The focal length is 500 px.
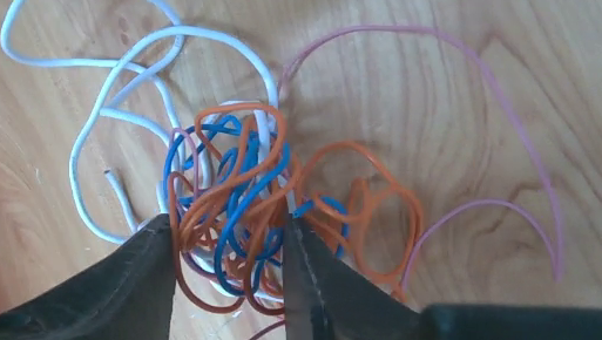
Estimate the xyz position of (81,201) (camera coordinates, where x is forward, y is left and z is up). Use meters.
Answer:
(0.194, 0.088, -0.013)

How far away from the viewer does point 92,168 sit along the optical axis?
192mm

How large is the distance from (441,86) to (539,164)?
0.106 feet

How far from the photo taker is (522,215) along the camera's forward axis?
14.3cm

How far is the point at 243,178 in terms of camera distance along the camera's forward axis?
5.08 inches

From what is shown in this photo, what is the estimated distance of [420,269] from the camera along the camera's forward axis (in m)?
0.155

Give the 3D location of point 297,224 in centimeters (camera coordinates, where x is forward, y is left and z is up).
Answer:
(13.2, 0.1, -1.4)

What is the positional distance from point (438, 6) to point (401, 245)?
69 millimetres

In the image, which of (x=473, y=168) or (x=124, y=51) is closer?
(x=473, y=168)

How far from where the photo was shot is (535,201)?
0.141 meters

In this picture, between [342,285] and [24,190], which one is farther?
[24,190]

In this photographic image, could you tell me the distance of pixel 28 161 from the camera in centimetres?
20.3

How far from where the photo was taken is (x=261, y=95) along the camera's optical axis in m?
0.162

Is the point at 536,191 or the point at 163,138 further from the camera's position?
the point at 163,138

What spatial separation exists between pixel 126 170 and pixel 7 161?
0.215 feet

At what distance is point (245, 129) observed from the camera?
0.143 metres

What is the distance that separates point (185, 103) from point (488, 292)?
0.112 m
